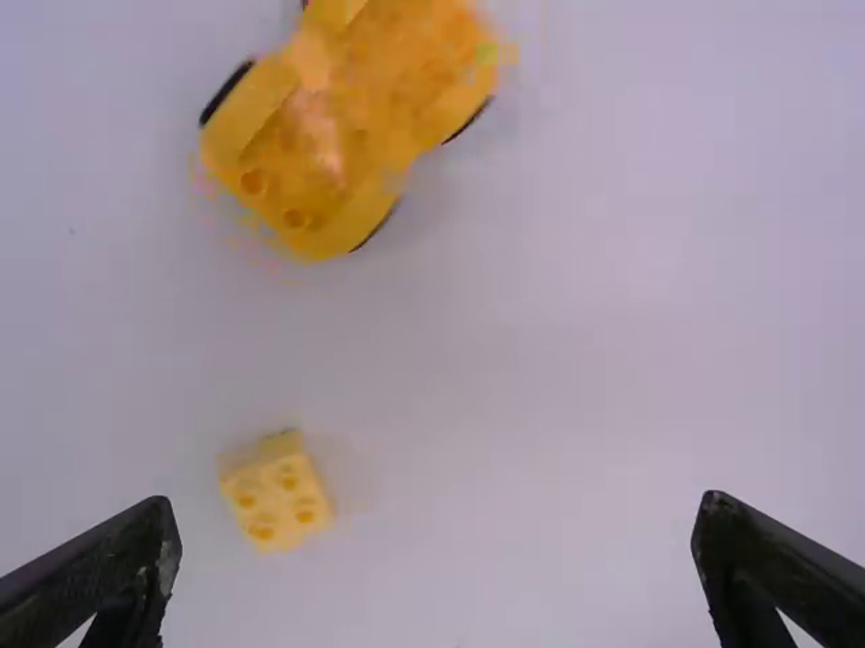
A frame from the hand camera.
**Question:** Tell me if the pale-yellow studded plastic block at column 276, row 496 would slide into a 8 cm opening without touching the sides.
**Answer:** Yep.

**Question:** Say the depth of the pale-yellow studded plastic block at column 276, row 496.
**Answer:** 198 mm.

